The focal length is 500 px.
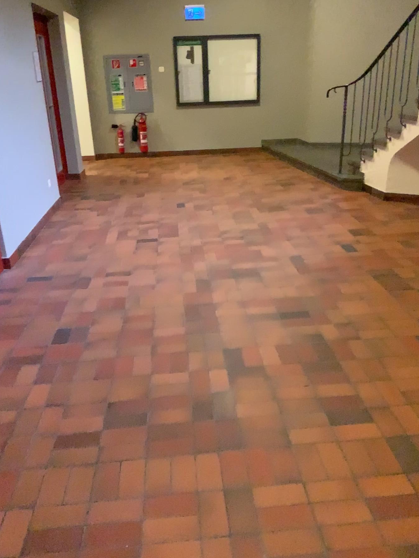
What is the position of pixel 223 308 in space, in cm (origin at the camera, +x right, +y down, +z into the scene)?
(10, 20, 334)

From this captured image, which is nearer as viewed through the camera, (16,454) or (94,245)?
(16,454)

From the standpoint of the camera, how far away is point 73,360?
9.21 feet

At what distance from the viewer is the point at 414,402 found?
92.2 inches

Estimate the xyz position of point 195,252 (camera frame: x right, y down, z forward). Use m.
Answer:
(-0.12, -0.23, 4.37)

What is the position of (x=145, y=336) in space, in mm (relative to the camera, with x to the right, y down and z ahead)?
(-384, 351, 3036)

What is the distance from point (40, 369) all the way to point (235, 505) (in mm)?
1393

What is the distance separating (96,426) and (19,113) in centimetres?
340

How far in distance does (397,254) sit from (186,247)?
1.82 meters

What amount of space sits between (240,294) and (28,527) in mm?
2093

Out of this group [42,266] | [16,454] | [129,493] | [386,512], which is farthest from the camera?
[42,266]

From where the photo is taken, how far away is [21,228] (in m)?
4.44

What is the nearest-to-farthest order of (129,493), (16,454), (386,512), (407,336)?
1. (386,512)
2. (129,493)
3. (16,454)
4. (407,336)

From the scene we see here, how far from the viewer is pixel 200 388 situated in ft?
8.30

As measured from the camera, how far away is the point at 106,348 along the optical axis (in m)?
2.92

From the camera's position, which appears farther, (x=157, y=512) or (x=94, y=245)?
(x=94, y=245)

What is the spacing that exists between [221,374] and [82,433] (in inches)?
30.2

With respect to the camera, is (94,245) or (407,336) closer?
(407,336)

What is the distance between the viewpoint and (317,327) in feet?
10.0

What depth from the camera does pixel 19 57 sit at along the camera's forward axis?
4.68m

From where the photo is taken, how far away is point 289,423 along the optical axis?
7.36 ft

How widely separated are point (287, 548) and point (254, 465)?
38 centimetres

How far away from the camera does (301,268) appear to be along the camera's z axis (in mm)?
3935
